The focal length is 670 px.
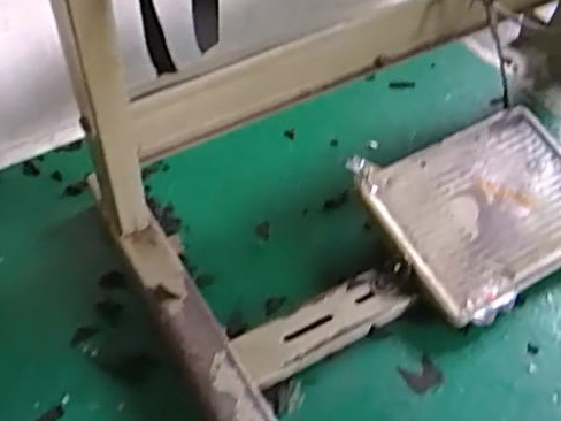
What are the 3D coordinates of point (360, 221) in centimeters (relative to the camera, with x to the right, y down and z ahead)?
(10.6, 1.4, 88.7)

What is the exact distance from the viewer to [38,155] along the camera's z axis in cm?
99.8

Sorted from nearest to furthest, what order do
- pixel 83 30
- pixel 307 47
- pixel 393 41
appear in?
pixel 83 30 → pixel 307 47 → pixel 393 41

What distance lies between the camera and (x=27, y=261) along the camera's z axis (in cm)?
86.5

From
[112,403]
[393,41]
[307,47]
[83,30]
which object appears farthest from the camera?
[393,41]

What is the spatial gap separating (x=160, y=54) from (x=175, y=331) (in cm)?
31.4

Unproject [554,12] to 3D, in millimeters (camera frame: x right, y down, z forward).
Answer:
(445, -322, 1073)

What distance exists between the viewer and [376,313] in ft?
2.482

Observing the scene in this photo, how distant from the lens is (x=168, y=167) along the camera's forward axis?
977 millimetres

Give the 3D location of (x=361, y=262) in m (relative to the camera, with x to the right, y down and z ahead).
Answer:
(0.098, 0.063, 0.814)

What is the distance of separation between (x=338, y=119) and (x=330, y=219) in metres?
0.216

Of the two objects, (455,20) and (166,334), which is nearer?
(166,334)

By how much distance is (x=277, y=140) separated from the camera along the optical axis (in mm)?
1019

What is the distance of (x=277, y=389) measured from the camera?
72.4cm

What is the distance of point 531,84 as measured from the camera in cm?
110.7

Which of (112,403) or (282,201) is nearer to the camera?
(112,403)

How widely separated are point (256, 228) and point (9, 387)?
345 millimetres

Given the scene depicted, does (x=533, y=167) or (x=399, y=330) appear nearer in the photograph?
(x=399, y=330)

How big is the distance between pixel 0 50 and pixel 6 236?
239 millimetres

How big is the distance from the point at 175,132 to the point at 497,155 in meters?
0.414

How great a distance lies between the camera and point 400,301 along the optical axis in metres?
0.763

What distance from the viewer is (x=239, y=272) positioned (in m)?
0.836

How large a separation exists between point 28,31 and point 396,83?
0.559 meters
